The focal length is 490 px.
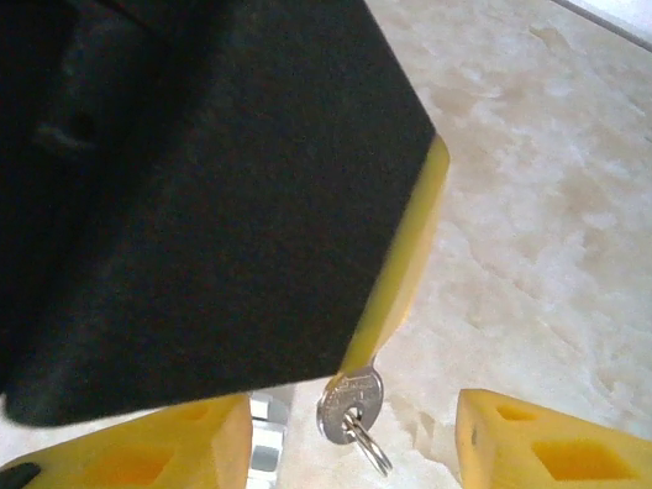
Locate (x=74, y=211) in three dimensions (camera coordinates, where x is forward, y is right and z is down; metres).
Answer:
(0.046, -0.024, -0.003)

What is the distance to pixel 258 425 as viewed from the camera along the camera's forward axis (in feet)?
0.856

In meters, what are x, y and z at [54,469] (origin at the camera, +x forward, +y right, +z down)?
(0.066, -0.035, 0.029)

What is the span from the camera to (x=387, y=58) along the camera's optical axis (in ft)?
0.195

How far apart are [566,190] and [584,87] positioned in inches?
5.00

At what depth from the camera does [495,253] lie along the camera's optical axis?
33.7 cm

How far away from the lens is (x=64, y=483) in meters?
0.063

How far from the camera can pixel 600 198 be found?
0.362 m

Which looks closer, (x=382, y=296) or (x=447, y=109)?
(x=382, y=296)

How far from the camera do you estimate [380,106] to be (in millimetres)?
61

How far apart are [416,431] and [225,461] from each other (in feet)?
0.736

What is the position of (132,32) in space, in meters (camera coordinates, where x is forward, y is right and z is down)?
(0.046, -0.018, -0.020)

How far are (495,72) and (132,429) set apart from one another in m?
0.443

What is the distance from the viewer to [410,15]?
473 millimetres

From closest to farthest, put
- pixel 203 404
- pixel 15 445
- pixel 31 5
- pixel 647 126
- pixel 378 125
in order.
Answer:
pixel 31 5 → pixel 378 125 → pixel 203 404 → pixel 15 445 → pixel 647 126

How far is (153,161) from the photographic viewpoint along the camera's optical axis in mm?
47

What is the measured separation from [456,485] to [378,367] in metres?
0.076

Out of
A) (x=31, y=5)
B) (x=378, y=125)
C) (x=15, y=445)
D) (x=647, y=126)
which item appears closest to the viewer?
(x=31, y=5)

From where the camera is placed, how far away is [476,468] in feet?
0.268

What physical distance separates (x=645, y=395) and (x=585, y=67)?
303 millimetres

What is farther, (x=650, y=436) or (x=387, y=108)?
(x=650, y=436)

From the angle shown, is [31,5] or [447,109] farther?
[447,109]

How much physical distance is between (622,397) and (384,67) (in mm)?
309
